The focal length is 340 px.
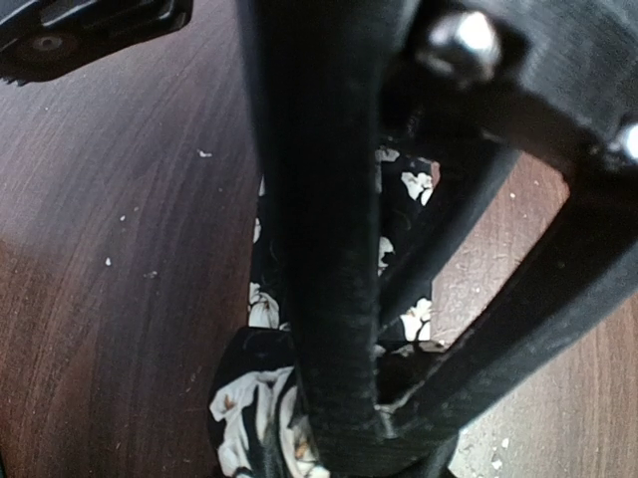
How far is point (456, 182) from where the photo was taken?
0.074 meters

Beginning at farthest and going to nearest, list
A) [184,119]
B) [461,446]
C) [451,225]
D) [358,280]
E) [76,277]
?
[184,119] → [76,277] → [461,446] → [451,225] → [358,280]

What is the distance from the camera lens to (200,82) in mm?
171

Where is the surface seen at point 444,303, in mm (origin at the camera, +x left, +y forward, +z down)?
(-44, 120, 20)

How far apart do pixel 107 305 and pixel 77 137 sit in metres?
0.116

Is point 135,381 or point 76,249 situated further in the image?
point 76,249

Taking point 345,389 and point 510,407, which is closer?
point 345,389

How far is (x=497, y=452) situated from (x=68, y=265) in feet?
0.652

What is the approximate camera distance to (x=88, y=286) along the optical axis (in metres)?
0.122

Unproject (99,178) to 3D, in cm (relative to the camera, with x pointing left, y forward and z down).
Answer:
(11.9, 14.5, -3.7)

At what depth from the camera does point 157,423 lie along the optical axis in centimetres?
10.1

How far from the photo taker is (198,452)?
9.8cm

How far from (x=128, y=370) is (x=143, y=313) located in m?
0.024

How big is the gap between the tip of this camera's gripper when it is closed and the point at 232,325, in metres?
0.050

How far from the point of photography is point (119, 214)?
136 millimetres

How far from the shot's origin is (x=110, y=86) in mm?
177

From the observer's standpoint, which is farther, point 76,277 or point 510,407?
point 76,277

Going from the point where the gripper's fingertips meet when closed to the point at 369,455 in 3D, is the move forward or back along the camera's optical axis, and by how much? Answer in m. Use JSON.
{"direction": "back", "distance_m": 0.041}

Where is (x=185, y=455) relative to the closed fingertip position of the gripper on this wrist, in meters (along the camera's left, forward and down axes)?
(0.052, 0.004, 0.021)

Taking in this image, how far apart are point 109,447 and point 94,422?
0.012 m

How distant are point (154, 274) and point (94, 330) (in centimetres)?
3.7

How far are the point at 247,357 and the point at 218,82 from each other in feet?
0.525

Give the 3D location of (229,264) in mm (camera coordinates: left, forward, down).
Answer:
(38, 126, 6)

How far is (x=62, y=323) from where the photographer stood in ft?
0.377

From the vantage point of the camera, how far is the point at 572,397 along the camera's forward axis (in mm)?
102

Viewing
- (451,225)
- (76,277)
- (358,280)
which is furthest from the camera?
(76,277)

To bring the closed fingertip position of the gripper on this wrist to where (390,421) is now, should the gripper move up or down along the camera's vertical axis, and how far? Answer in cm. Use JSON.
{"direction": "up", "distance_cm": 2.3}
